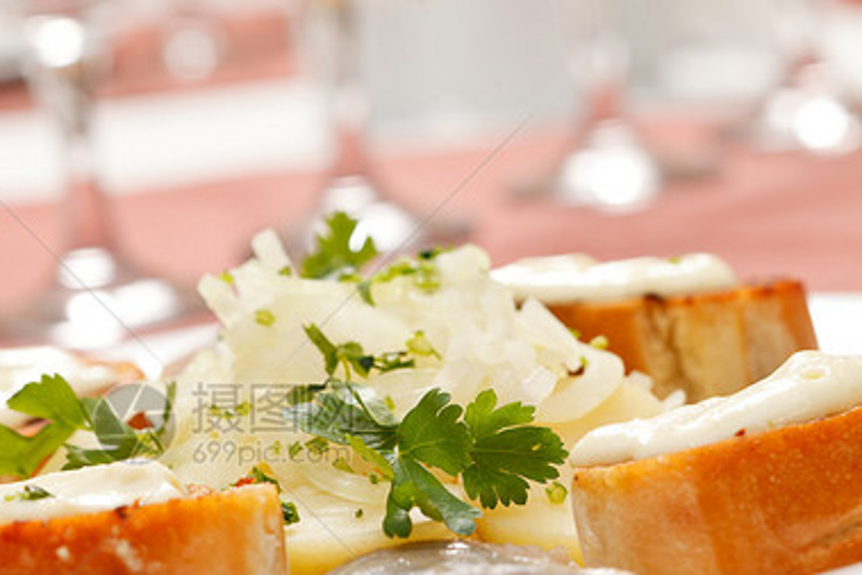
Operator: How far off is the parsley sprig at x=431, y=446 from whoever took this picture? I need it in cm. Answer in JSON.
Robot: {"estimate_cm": 42.3}
